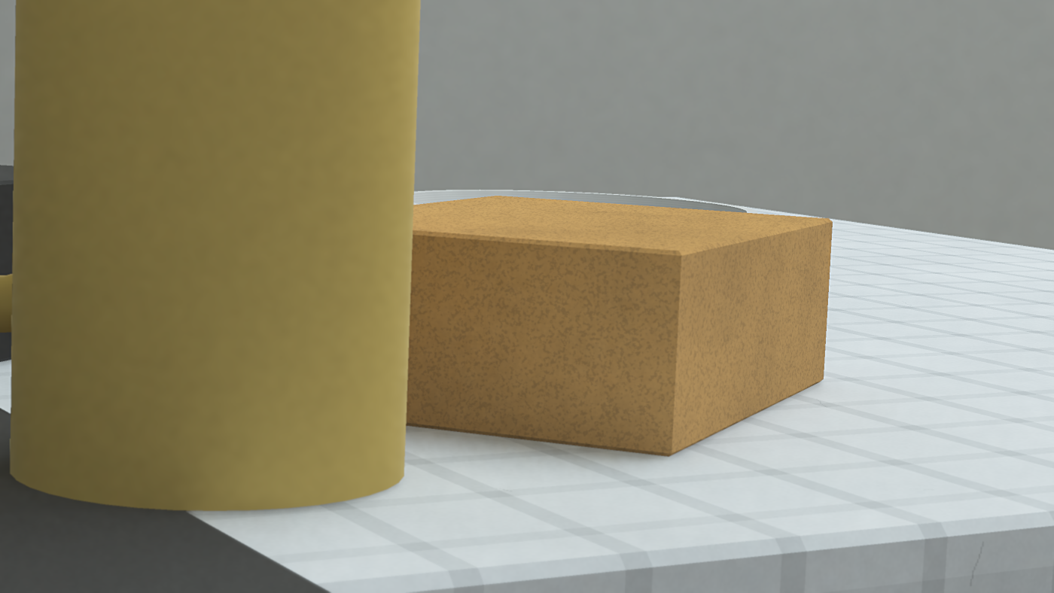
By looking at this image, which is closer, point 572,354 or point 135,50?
point 135,50

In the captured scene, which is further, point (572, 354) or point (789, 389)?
point (789, 389)

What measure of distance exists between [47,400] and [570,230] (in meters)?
0.12

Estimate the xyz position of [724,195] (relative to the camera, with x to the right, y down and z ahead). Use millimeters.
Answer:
(346, -177, 3607)

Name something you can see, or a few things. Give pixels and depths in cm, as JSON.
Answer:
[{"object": "box", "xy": [610, 319], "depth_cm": 38.4}]

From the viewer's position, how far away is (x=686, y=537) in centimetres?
31.8

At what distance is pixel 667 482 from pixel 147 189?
0.347 feet

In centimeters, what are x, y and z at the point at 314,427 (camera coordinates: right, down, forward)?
(-3.4, 2.1, 32.7)

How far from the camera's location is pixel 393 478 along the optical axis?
0.35 metres

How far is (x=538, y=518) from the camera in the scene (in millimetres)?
327

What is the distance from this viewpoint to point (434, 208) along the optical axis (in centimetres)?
45.9

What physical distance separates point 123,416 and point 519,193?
310 mm

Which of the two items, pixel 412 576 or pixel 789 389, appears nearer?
pixel 412 576

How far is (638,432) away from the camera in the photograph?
1.260 ft

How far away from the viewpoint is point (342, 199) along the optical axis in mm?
326

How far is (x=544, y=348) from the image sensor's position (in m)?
0.39

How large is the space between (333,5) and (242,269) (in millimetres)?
43

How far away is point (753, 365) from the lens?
0.43m
